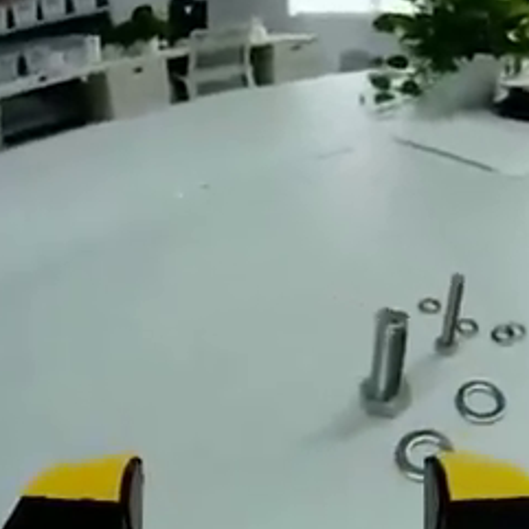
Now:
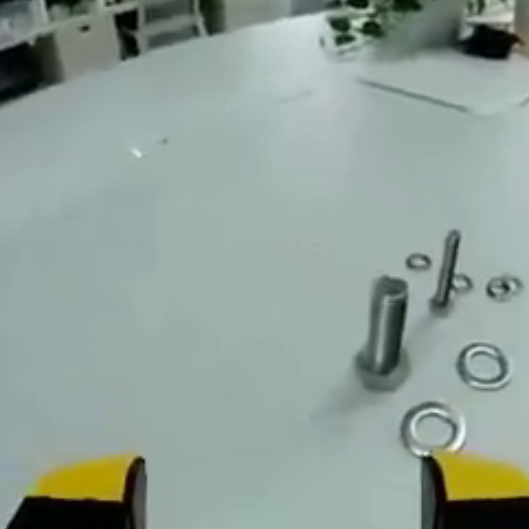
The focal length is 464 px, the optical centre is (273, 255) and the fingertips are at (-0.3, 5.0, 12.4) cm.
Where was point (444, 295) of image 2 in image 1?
[449, 335]
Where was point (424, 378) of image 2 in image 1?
[424, 409]
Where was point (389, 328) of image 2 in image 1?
[391, 356]
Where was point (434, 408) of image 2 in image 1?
[430, 436]
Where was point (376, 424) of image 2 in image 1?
[375, 448]
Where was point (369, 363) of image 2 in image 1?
[373, 390]
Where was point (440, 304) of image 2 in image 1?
[445, 343]
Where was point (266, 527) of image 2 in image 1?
out of view
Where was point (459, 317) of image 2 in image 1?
[463, 357]
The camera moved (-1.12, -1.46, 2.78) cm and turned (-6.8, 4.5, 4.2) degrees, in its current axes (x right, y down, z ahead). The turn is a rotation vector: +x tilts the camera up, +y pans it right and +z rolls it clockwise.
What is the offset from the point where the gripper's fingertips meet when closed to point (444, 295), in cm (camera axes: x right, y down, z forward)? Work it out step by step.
Same point in image 1: (449, 335)
Lens distortion: too large to triangulate
Estimated depth ≈ 28.8 cm
Right of the camera ≈ 11.1 cm
Down from the camera ≈ 2.6 cm
Offset = (right, down, depth) - fingertips = (11.1, 2.6, 28.8) - (-0.3, 5.0, 12.4) = (11.4, -2.4, 16.4) cm
Between the fingers? no
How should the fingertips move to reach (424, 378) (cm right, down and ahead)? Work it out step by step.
Same point in image 1: (424, 409)
Lens distortion: too large to triangulate
Estimated depth ≈ 25.6 cm
Right of the camera ≈ 8.9 cm
Down from the camera ≈ 7.2 cm
Offset = (right, down, depth) - fingertips = (8.9, 7.2, 25.6) - (-0.3, 5.0, 12.4) = (9.2, 2.2, 13.2) cm
Between the fingers? no
